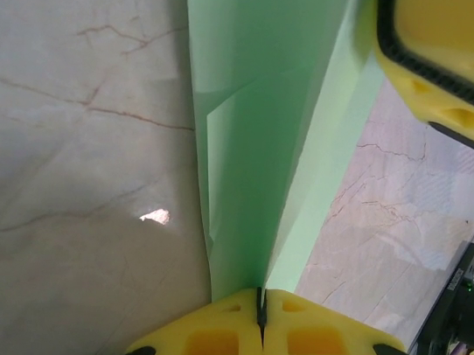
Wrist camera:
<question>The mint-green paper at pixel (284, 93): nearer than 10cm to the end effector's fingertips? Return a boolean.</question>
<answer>true</answer>
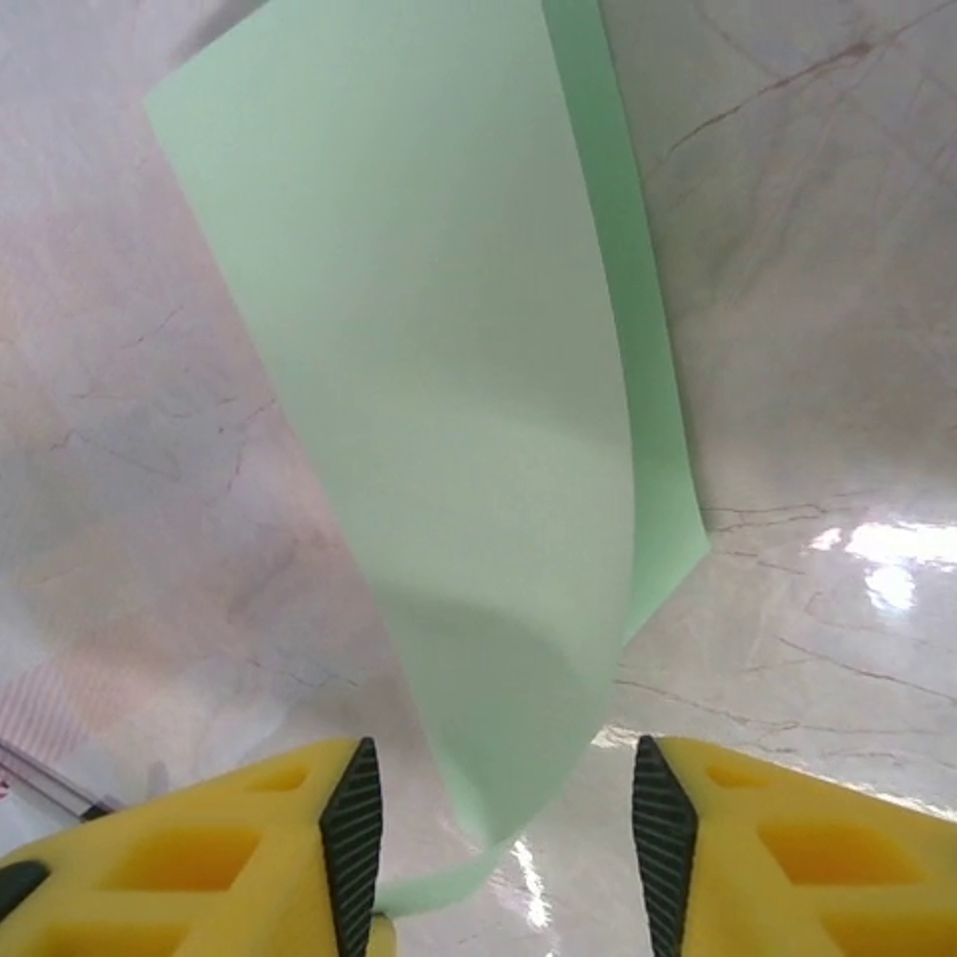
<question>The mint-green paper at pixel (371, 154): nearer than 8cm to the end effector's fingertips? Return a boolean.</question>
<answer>false</answer>
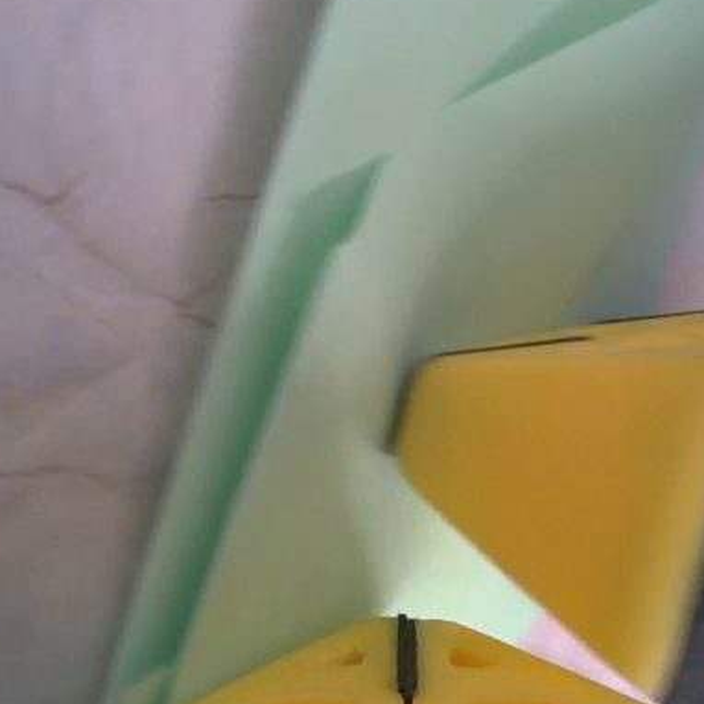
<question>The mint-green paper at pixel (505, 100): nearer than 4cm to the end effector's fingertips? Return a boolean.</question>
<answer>false</answer>
